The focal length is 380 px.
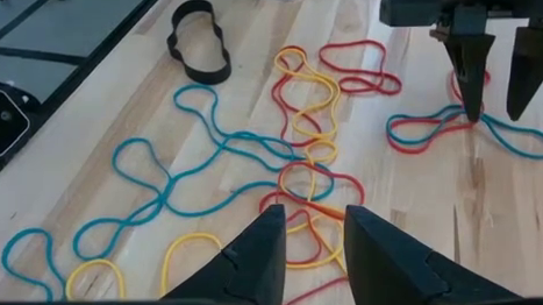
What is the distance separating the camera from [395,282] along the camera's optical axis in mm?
71

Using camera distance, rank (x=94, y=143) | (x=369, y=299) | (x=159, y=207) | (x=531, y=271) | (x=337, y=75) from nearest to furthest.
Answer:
(x=369, y=299) → (x=531, y=271) → (x=159, y=207) → (x=94, y=143) → (x=337, y=75)

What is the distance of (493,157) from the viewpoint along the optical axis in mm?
293

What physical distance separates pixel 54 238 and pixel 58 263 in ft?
0.07

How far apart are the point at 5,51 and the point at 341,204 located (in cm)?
240.7

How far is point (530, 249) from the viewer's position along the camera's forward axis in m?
0.24

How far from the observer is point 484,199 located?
10.61 inches

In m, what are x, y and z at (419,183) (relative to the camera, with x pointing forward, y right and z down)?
(0.283, 0.112, 0.023)

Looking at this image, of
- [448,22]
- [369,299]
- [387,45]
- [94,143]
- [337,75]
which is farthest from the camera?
[387,45]

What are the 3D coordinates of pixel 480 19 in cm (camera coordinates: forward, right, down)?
(25.0, 14.1, -9.0)

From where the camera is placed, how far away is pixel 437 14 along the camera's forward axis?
25.0cm

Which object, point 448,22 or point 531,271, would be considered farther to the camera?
point 448,22

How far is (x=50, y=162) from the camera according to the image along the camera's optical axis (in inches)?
12.84

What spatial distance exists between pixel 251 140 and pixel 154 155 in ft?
0.27

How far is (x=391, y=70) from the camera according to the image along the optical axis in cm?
37.3

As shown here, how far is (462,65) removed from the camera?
0.28 metres

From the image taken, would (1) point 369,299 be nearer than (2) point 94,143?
Yes

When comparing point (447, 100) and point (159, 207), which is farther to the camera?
point (447, 100)

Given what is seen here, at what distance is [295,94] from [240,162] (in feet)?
0.30

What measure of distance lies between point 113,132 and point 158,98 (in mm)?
54

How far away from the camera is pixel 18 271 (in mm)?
262

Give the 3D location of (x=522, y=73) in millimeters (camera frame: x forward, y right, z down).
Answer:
(282, 192, -60)

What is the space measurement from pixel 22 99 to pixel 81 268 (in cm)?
17.5
